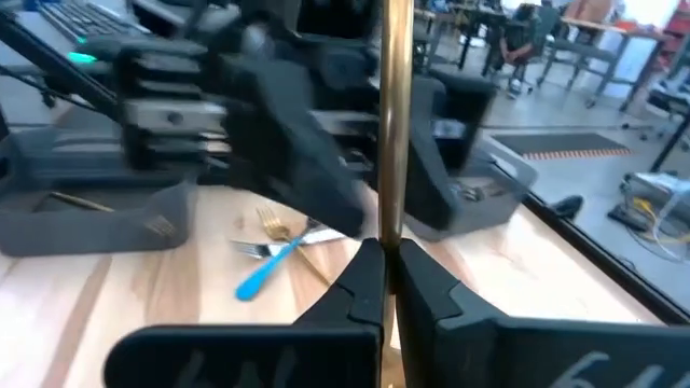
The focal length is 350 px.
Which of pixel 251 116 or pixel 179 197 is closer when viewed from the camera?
pixel 251 116

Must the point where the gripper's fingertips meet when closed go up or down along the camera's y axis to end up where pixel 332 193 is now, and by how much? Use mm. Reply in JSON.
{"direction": "up", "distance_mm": 19}

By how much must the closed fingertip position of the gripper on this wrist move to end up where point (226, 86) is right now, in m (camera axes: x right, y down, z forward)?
(-0.062, -0.064, 0.037)

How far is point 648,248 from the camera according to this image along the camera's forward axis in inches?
82.22

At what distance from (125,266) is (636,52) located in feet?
17.696

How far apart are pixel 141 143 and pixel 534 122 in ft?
13.975

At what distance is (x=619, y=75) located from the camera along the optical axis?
4.188m

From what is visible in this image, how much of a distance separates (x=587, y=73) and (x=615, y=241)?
326.4cm

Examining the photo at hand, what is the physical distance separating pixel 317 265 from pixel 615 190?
3121mm

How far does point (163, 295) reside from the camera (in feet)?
1.103

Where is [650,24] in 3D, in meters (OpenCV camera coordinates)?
(3.369, -1.913, 3.894)

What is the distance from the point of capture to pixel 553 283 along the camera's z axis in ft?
1.402

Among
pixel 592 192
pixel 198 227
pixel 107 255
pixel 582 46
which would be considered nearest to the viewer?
pixel 107 255

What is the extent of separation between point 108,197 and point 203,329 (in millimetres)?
494

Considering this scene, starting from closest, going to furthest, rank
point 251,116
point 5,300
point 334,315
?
1. point 334,315
2. point 251,116
3. point 5,300

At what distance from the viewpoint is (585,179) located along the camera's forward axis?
111.33 inches

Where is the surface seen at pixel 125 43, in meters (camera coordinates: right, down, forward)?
(-0.084, -0.057, 0.130)

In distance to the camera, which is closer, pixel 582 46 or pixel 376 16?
pixel 376 16

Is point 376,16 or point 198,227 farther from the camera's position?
point 198,227

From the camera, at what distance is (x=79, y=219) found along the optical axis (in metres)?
0.341

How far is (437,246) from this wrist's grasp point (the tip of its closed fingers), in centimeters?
37.1

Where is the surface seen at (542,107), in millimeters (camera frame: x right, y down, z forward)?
(2414, -1096, 4363)

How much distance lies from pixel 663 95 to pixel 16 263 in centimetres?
482.5

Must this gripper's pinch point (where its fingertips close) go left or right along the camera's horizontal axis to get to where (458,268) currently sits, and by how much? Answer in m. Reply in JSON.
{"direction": "right", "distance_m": 0.123}

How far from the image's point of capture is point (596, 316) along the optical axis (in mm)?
391

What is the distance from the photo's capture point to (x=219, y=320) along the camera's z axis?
32.1cm

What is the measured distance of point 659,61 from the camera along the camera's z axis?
389.9cm
